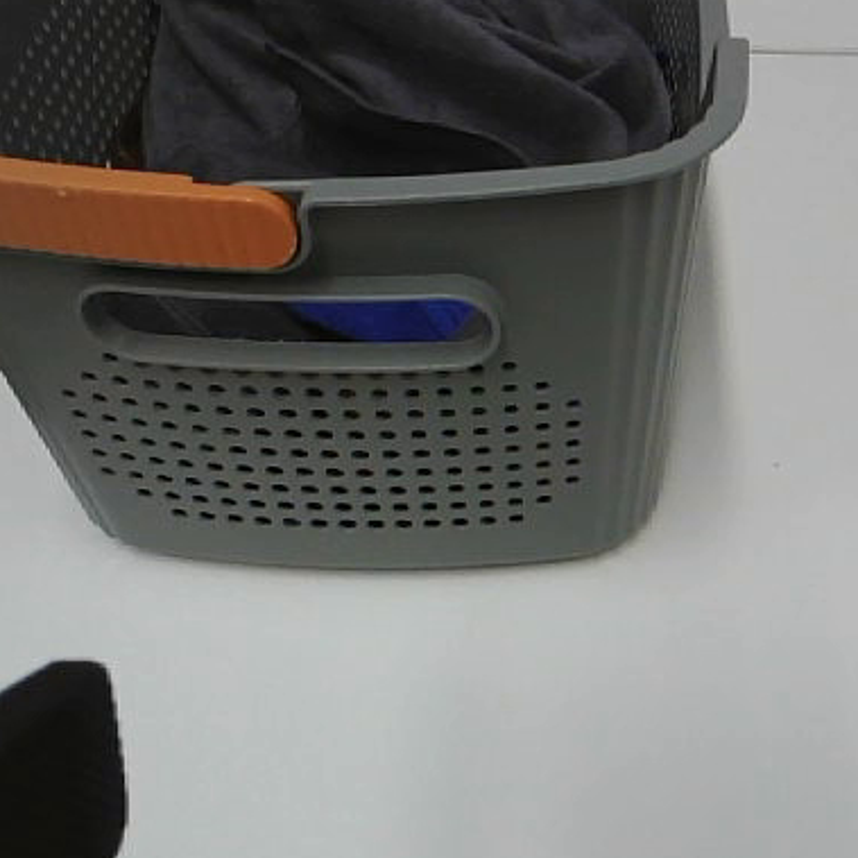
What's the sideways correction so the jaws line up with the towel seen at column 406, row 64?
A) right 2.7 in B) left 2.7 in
B) left 2.7 in
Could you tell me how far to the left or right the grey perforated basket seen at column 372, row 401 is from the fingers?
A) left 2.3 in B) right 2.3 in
A) left 2.3 in
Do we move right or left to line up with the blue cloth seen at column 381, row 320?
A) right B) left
B) left
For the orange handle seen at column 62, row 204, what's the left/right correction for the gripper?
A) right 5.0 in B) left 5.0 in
B) left 5.0 in
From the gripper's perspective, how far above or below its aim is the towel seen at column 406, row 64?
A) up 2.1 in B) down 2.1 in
A) up 2.1 in
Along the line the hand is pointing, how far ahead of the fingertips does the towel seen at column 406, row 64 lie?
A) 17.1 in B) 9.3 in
A) 17.1 in
